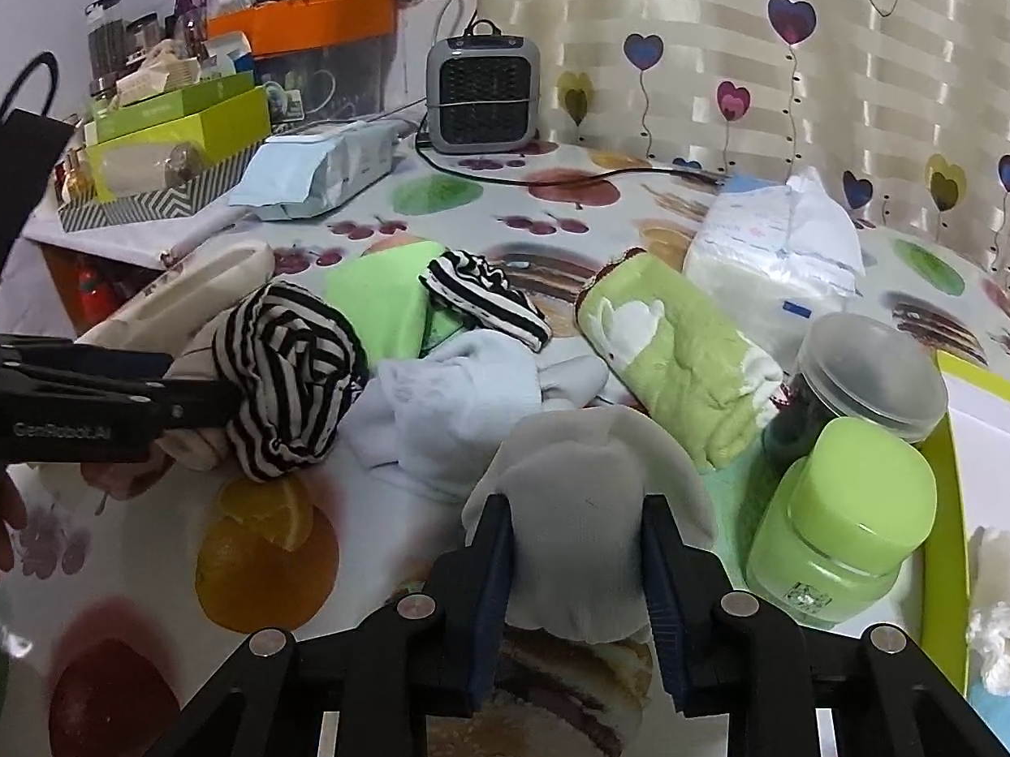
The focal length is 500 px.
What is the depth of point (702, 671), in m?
0.07
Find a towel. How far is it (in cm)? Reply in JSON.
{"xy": [702, 380], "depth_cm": 18.7}
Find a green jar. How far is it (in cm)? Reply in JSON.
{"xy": [851, 509], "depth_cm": 12.3}
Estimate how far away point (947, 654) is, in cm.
11.7
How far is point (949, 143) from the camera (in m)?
0.45
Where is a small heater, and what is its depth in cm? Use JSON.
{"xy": [481, 80], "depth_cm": 43.2}
